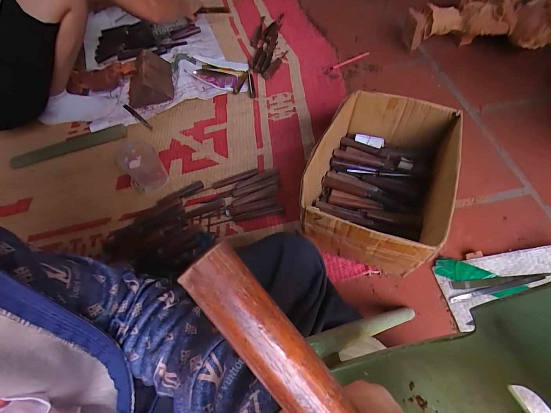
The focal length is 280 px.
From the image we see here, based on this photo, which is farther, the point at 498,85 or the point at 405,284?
the point at 498,85

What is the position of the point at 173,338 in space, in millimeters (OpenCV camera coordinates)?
(-83, 108, 226)

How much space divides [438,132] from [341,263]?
34.6cm

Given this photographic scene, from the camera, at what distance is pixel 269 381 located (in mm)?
74

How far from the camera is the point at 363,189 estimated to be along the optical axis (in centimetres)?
59.4

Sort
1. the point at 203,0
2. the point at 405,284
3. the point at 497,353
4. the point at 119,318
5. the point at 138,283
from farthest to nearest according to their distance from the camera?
the point at 203,0, the point at 405,284, the point at 138,283, the point at 119,318, the point at 497,353

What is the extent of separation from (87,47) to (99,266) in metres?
1.004

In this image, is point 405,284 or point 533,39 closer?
point 405,284

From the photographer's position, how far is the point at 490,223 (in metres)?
0.576

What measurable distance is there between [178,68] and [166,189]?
421mm

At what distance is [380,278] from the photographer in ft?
1.789

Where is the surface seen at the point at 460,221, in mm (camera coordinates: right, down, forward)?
(392, 31, 585)

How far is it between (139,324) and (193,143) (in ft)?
1.900

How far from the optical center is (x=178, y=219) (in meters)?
0.630

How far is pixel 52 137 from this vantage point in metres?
0.794

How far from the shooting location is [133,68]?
2.557 feet

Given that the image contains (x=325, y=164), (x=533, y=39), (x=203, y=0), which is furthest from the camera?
(x=203, y=0)

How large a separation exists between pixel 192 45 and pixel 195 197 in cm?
55.3

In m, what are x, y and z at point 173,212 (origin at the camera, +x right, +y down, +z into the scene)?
(-0.238, 0.013, 0.645)

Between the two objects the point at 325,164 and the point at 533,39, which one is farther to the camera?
the point at 533,39

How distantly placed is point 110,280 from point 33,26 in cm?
61.9

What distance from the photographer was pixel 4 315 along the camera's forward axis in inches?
6.24

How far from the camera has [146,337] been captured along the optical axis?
23.5 centimetres
